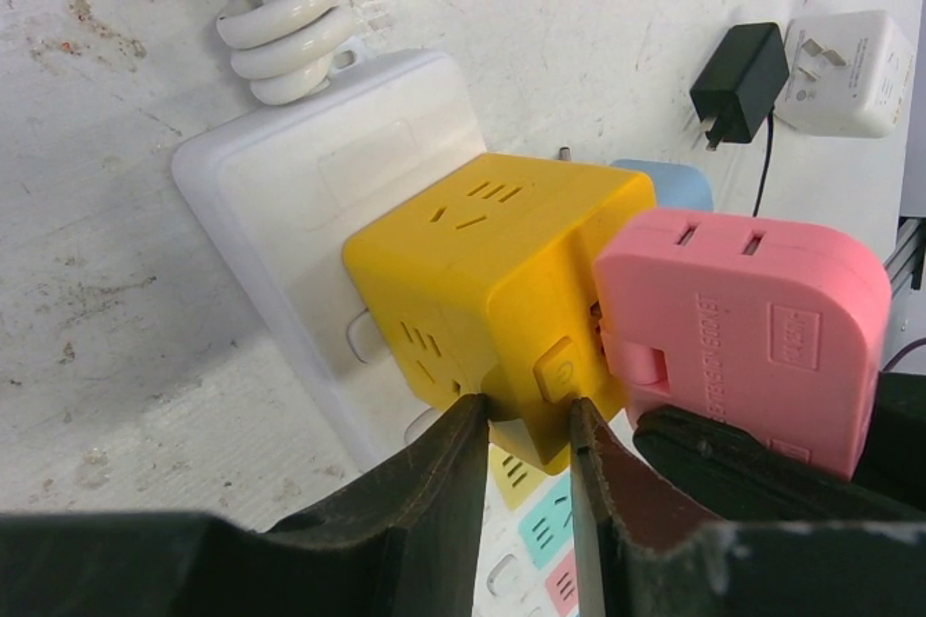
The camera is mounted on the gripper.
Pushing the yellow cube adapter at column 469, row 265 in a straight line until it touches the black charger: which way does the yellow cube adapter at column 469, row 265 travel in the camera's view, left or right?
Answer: Right
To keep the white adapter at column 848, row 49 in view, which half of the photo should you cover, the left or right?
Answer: Left
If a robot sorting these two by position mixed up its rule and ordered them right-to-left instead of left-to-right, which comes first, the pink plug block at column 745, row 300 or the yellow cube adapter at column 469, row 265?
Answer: The pink plug block
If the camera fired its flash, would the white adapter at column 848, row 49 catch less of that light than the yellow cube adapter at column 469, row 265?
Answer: Yes
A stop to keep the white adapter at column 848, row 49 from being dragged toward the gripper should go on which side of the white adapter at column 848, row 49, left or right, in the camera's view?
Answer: Left
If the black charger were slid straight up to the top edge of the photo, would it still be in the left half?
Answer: No
